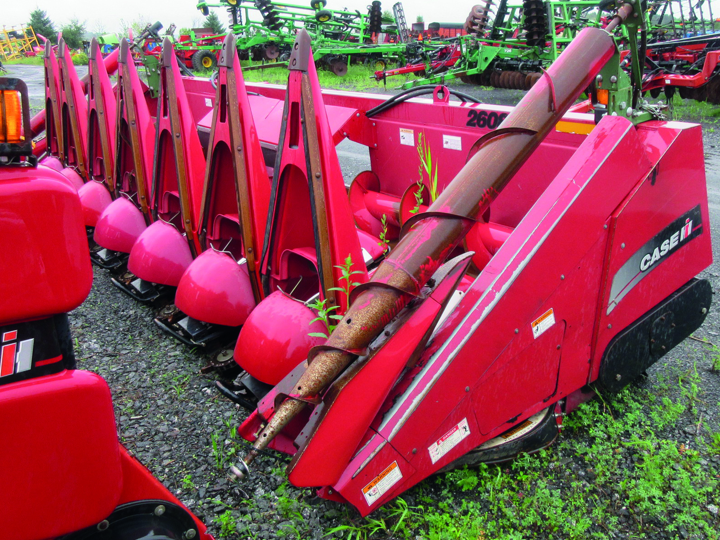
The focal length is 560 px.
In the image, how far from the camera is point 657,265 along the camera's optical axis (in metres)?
2.20

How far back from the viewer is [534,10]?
13.5 meters

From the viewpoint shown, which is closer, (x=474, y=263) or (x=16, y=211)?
(x=16, y=211)

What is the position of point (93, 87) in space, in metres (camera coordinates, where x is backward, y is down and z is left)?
(-4.40, -1.43, 2.08)

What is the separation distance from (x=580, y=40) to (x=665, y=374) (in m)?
1.70

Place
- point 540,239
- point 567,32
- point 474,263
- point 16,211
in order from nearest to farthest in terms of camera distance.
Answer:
point 16,211 → point 540,239 → point 474,263 → point 567,32

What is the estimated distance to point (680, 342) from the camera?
2.69 m

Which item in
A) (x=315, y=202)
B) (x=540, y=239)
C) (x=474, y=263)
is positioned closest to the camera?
(x=540, y=239)

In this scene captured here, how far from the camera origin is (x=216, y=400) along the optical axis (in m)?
2.71

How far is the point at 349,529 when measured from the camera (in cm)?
191

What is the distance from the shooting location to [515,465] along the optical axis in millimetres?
2123

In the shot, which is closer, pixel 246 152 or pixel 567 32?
pixel 246 152

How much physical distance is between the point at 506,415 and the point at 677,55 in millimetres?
12409

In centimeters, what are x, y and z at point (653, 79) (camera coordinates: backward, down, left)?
(-1082, -379, -584)

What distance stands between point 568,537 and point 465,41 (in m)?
14.9

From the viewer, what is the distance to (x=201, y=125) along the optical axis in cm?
438

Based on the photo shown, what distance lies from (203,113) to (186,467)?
3281 millimetres

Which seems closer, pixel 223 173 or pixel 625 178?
pixel 625 178

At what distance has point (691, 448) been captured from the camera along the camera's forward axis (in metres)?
2.25

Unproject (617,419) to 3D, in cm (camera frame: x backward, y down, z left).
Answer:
(-238, 63, -109)

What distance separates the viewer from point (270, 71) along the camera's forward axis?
19259mm

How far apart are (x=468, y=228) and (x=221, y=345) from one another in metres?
1.73

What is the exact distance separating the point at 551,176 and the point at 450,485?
4.81 ft
